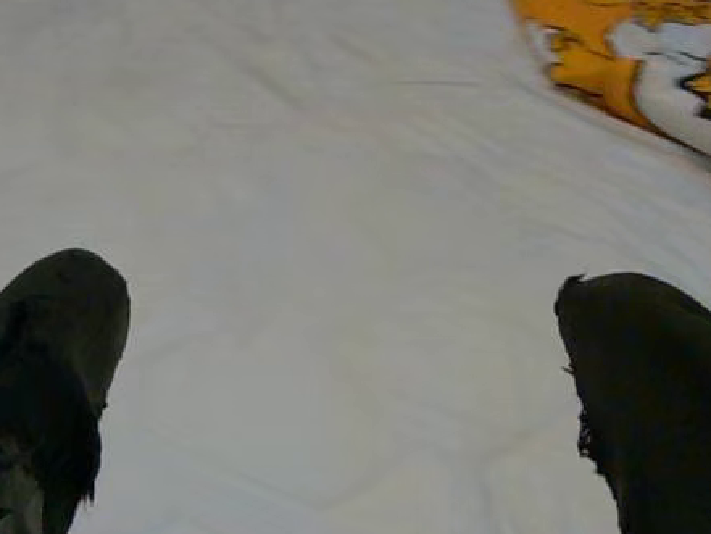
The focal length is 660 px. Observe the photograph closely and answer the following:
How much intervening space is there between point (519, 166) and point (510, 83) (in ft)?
0.522

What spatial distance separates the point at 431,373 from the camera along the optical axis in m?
0.361

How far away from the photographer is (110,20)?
741 millimetres

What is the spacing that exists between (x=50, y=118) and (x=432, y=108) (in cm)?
34.1

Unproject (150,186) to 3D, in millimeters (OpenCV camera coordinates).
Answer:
(-154, -60, 479)

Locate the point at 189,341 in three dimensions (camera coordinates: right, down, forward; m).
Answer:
(-0.093, 0.042, 0.365)

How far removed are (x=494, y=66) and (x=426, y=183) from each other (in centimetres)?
24.0

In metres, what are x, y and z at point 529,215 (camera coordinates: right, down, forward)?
(0.122, -0.037, 0.481)

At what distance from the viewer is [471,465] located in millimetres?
321

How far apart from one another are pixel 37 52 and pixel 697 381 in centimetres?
73.1

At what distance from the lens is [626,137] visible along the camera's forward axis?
0.575 metres

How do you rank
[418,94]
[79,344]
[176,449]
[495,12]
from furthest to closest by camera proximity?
[495,12] > [418,94] > [176,449] > [79,344]

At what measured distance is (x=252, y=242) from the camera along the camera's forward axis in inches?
17.19

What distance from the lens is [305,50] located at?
694 millimetres

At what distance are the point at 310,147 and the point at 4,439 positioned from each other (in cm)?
48.8

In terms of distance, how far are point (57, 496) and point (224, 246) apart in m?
0.367

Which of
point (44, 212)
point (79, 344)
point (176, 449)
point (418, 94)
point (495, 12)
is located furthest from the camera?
point (495, 12)

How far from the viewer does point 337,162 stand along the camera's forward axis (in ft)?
1.712

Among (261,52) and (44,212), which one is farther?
(261,52)

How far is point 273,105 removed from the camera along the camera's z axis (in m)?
0.590

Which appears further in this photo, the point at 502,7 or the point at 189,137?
the point at 502,7

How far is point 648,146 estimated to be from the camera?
22.18 inches

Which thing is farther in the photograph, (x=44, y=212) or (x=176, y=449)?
(x=44, y=212)
